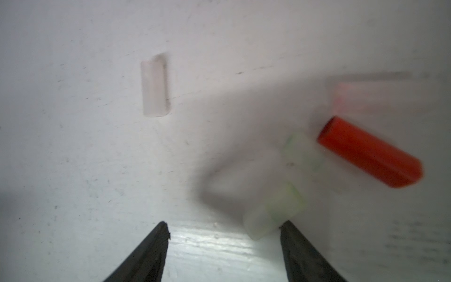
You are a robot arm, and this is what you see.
Looking at the red cap @ x=368, y=152 and the whitish cap @ x=155, y=85, what sits nearer the lens is the red cap.
The actual length of the whitish cap @ x=155, y=85 is close to 45 millimetres.
The greenish-tinted cap @ x=273, y=212 has a depth from the camera of 99 millimetres.
